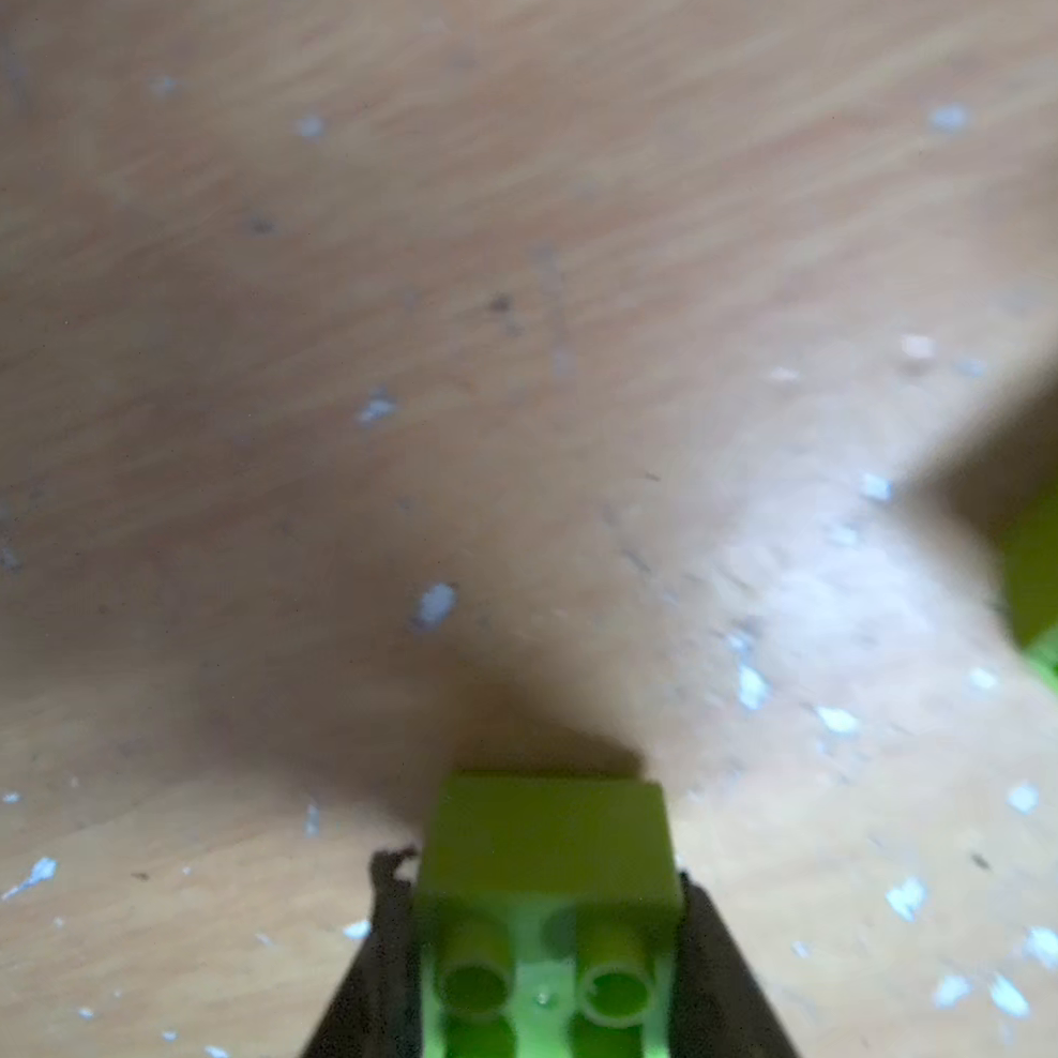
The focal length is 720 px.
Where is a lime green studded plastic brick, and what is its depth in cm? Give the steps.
Location: (546, 886)
Opposite edges: (422, 940), (673, 951)
Apparent size = sqrt((673 - 422)^2 + (951 - 940)^2) = 251 px
True size: about 2.9 cm
Depth = focal length * true size / apparent size = 720 * 2.9 / 251 = 8.3 cm
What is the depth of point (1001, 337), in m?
0.079
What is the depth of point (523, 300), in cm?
7.7
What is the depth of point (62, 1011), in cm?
12.3
